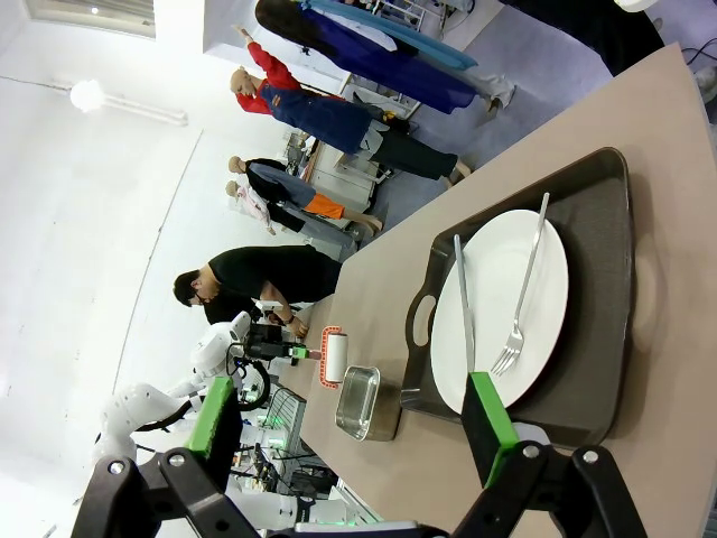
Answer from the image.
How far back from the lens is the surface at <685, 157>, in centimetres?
27.8 cm
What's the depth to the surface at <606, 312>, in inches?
13.1 in
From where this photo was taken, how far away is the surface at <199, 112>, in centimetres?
451.3 cm
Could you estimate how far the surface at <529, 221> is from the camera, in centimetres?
45.7 cm
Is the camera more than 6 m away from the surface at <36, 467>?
no
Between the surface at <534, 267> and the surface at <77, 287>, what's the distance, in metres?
5.017 m
